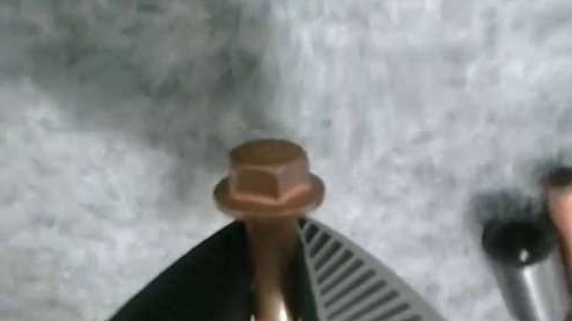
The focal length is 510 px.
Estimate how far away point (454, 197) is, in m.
0.128
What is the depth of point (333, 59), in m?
0.104
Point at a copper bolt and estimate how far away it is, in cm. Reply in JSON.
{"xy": [270, 178], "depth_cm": 10.0}
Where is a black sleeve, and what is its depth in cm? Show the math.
Location: (519, 270)
Edges: (496, 280), (562, 260)
Apparent size = √((562 − 496)² + (280 − 260)²) = 69 px
Real size ≈ 1.7 cm
Distance = focal length × real size / apparent size = 510 × 1.7 / 69 = 12.6 cm
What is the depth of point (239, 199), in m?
0.105
